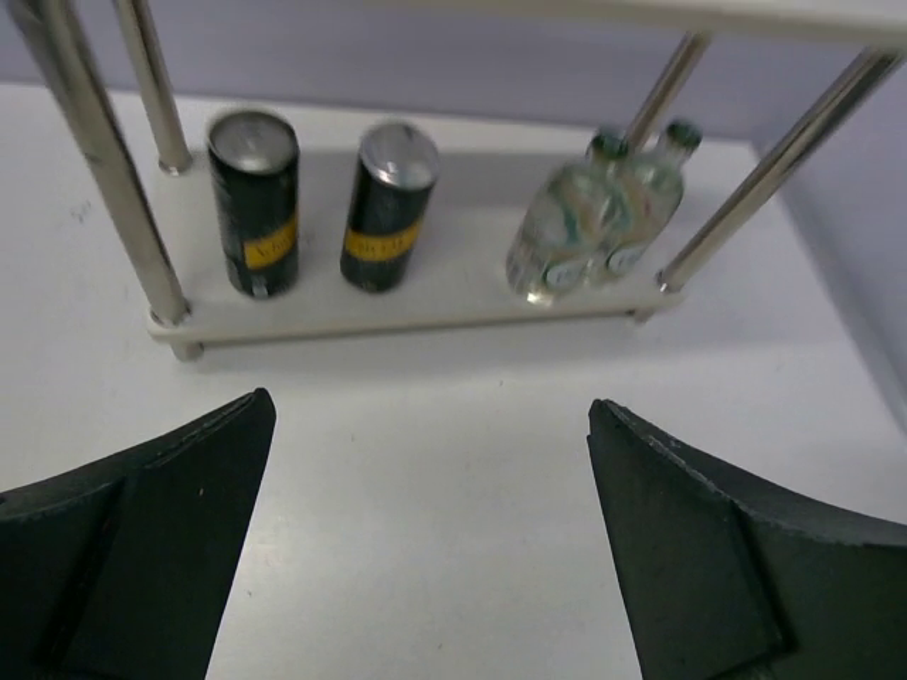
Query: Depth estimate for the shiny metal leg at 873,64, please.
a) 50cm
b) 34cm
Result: b
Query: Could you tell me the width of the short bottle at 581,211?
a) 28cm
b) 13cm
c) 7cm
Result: c
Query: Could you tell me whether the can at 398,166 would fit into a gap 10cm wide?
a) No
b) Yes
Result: b
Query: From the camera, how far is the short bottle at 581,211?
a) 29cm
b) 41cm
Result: b
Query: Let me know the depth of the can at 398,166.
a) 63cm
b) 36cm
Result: b
